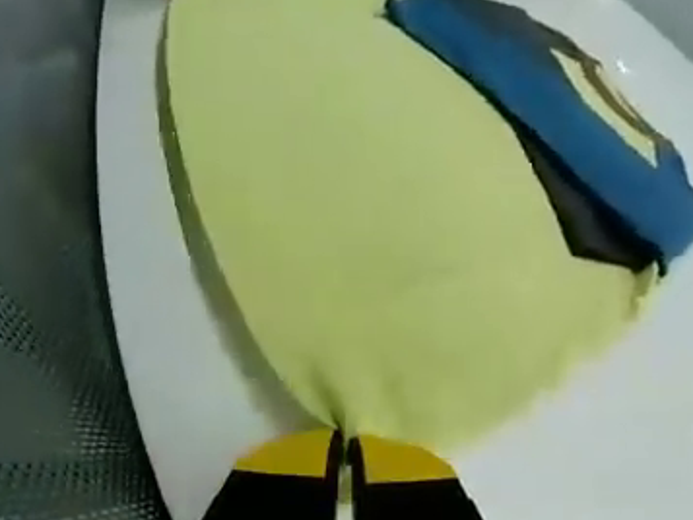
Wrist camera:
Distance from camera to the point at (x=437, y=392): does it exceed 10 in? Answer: No.
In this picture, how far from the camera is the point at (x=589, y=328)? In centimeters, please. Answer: 18.4 cm.
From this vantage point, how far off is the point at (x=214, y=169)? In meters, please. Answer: 0.185 m.
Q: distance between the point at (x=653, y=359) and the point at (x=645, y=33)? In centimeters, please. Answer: 83.9 cm.
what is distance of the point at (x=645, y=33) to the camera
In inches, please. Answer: 24.2 in.
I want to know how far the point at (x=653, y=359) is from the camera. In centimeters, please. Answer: 18.5 cm.
